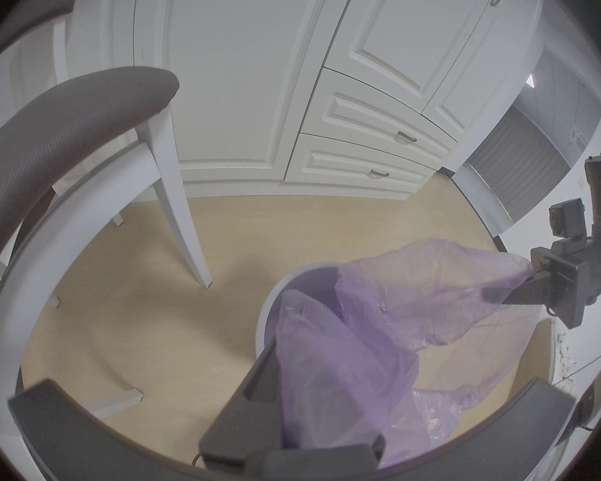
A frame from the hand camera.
(1) What is the depth value of the spot at pixel (240, 252)?
Options: 30.4 centimetres | 49.9 centimetres | 134.6 centimetres | 82.0 centimetres
Solution: 49.9 centimetres
(2) What is the depth value of the spot at pixel (147, 245)?
Options: 41.3 centimetres | 9.2 centimetres | 87.7 centimetres | 19.4 centimetres
Solution: 41.3 centimetres
(3) What is the depth value of the spot at pixel (158, 226)?
Options: 32.1 centimetres | 22.7 centimetres | 16.1 centimetres | 45.2 centimetres
Solution: 45.2 centimetres
(4) What is the depth value of the spot at pixel (242, 253)?
Options: 50.0 centimetres | 86.8 centimetres
Solution: 50.0 centimetres
(5) What is the depth value of the spot at pixel (214, 264)?
Options: 31.9 centimetres | 45.6 centimetres | 92.8 centimetres | 65.0 centimetres
Solution: 45.6 centimetres
